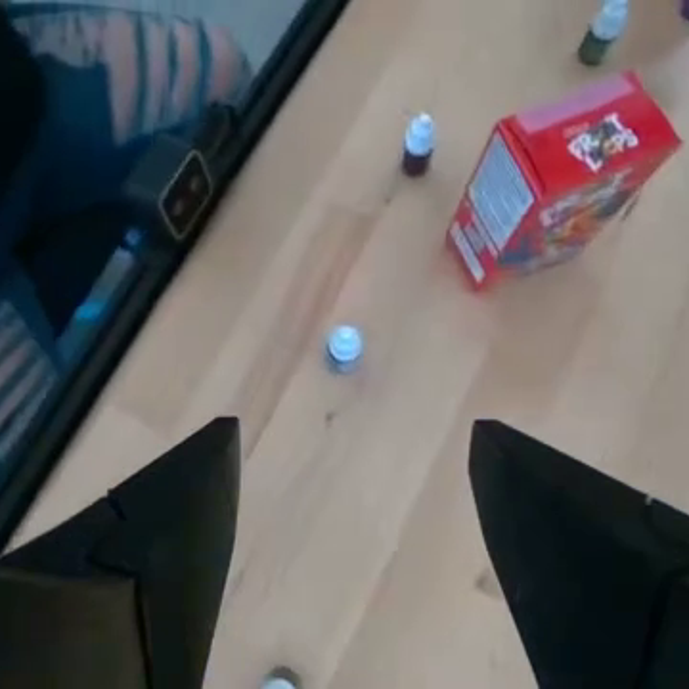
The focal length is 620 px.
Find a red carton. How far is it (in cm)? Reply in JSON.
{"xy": [577, 152], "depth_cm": 26.7}
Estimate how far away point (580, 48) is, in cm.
42.2
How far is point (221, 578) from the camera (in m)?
0.092
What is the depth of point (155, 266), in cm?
38.6
